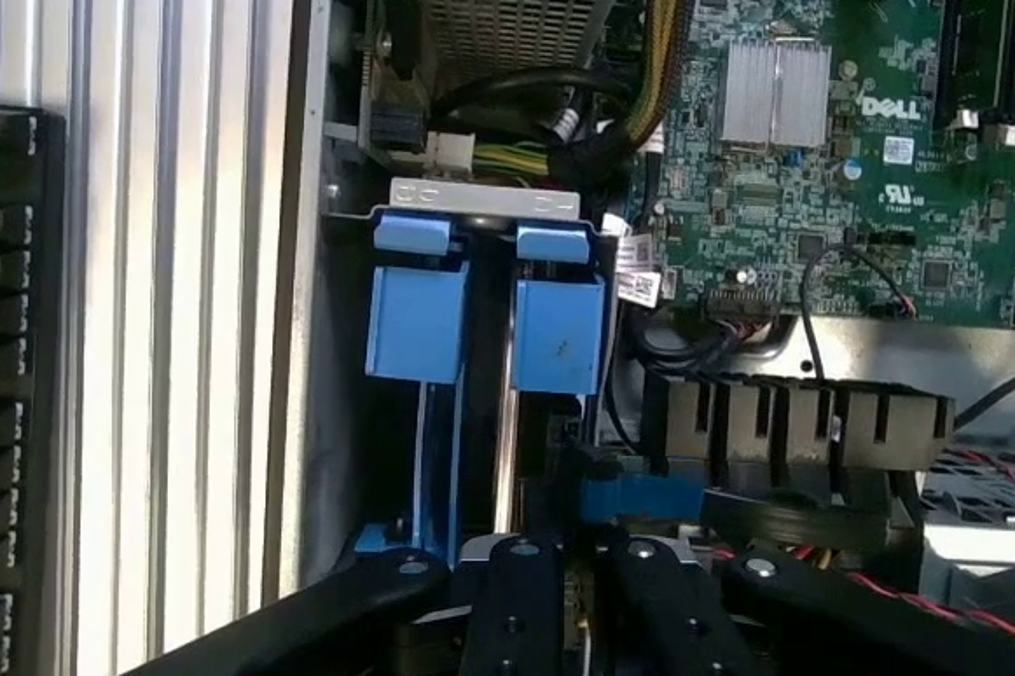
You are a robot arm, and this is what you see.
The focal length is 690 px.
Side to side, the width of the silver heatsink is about 4.4 cm.
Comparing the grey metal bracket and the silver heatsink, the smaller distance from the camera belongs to the grey metal bracket.
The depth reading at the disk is 17.2 cm.
